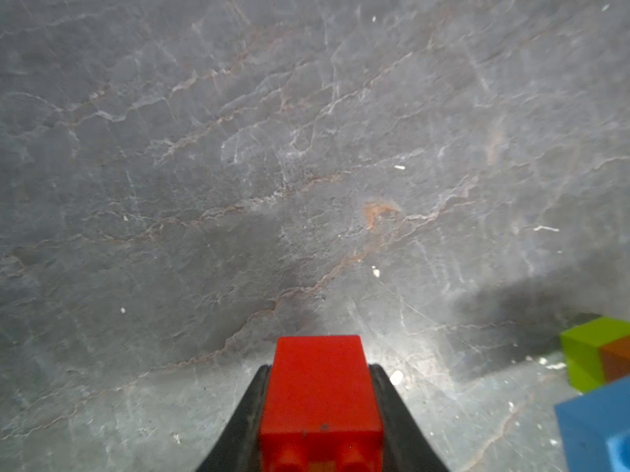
the single red brick at pixel <318, 409> depth: 7.1cm
the spot at <537, 72> depth: 14.6cm
the spot at <628, 258> depth: 15.3cm
the spot at <229, 211> depth: 13.0cm
the spot at <383, 31> depth: 13.7cm
